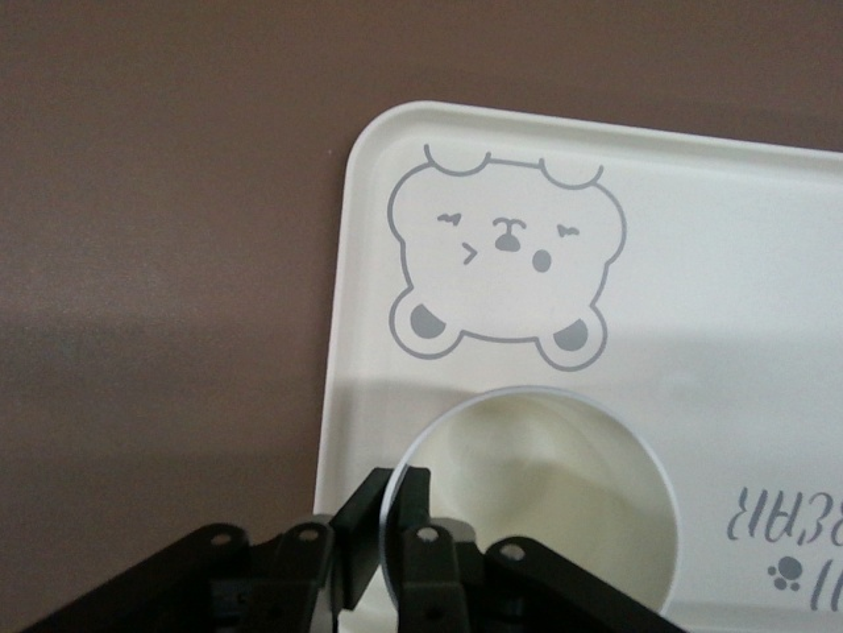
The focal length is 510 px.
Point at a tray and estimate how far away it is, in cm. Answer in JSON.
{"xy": [738, 264], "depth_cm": 22.9}
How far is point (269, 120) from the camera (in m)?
0.216
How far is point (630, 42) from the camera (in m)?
0.228
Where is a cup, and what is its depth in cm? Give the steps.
Location: (553, 507)
Edges: (423, 438), (676, 525)
Size in pixels = √((676 - 423)² + (525 - 438)²) = 268 px
True size ≈ 9.6 cm
Depth = focal length · true size / size in pixels = 510 · 9.6 / 268 = 18.3 cm
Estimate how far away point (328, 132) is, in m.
0.218
